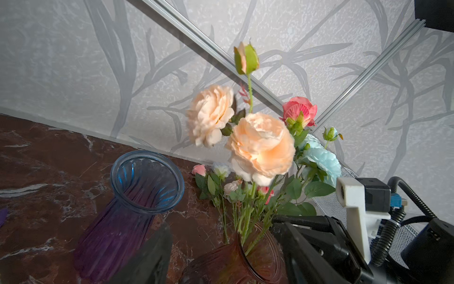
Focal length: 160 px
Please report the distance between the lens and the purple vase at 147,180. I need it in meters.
Estimated at 0.265 meters.
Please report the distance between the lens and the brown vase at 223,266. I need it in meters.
Estimated at 0.282 meters.
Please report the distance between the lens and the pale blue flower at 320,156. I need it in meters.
Estimated at 0.289 meters.
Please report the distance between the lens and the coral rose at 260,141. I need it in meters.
Estimated at 0.156 meters.
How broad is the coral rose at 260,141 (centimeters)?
Around 6.8 centimeters across.
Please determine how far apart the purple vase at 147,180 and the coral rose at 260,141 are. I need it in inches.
About 8.2 inches.
